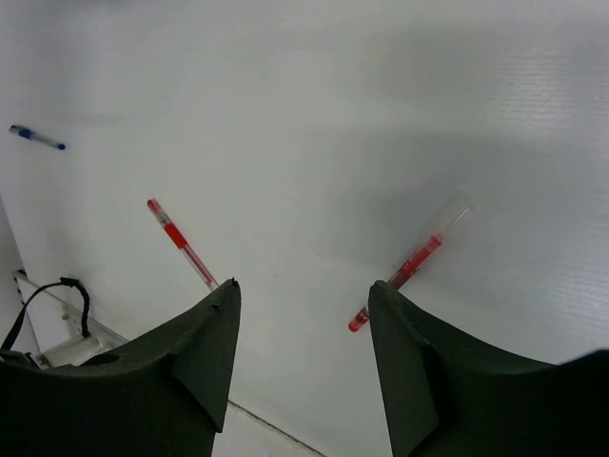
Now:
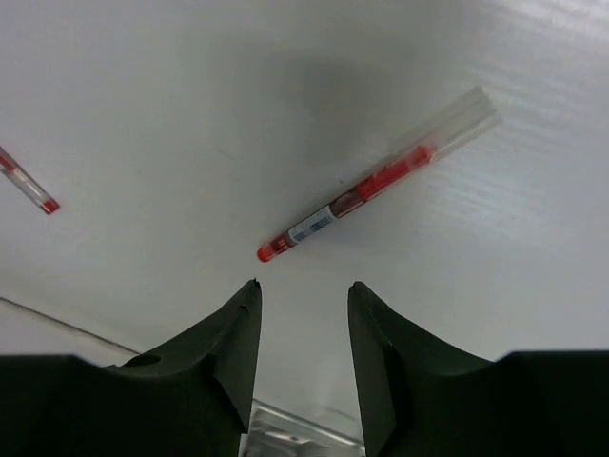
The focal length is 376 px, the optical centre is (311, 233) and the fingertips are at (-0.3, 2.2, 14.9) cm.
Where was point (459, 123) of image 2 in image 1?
[451, 216]
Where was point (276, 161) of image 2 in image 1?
[352, 257]
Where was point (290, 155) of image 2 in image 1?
[359, 252]
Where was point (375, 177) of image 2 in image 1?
[410, 260]
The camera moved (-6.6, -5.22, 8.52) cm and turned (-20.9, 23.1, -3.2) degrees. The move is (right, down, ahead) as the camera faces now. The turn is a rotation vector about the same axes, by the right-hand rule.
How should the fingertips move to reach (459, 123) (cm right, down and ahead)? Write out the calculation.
Same point in image 1: (451, 216)
Lens distortion: small
With the camera's turn undone = (451, 216) rotated by (20.9, -23.1, 3.2) degrees = (301, 78)
Shift in x = 301 − 459 = -158 px
Pixels from centre = 301 − 311 = -10 px
Depth = (focal length × move right − pixels from centre × move ahead) / shift = (376 × (-6.6) − (-10) × 8.52) / (-158) = (-2481.6 − (-85.2)) / (-158) = -2396.4 / (-158) = 15.2 cm
Right of the camera = (x − centre x) × depth / focal length = (459 − 311) × 15.2 / 376 = 6.0 cm
Down from the camera = (y − centre y) × depth / focal length = (123 − 233) × 15.2 / 376 = -4.4 cm
Offset = (right, down, depth) − fingertips = (6.0, -4.4, 15.2) − (-0.3, 2.2, 14.9) = (6.3, -6.6, 0.3) cm
Is that point where the fingertips would close? no
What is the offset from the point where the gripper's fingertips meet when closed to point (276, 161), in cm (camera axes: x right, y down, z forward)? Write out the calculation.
Same point in image 1: (352, 257)
Lens distortion: small
With the camera's turn undone = (352, 257) rotated by (20.9, -23.1, 3.2) degrees = (196, 110)
Shift in x = 196 − 276 = -80 px
Pixels from centre = 196 − 311 = -115 px
Depth = (focal length × move right − pixels from centre × move ahead) / shift = (376 × (-6.6) − (-115) × 8.52) / (-80) = (-2481.6 − (-979.8)) / (-80) = -1501.8 / (-80) = 18.8 cm
Right of the camera = (x − centre x) × depth / focal length = (276 − 311) × 18.8 / 376 = -1.8 cm
Down from the camera = (y − centre y) × depth / focal length = (161 − 233) × 18.8 / 376 = -3.6 cm
Offset = (right, down, depth) − fingertips = (-1.8, -3.6, 18.8) − (-0.3, 2.2, 14.9) = (-1.5, -5.8, 3.9) cm
Is that point where the fingertips would close? no
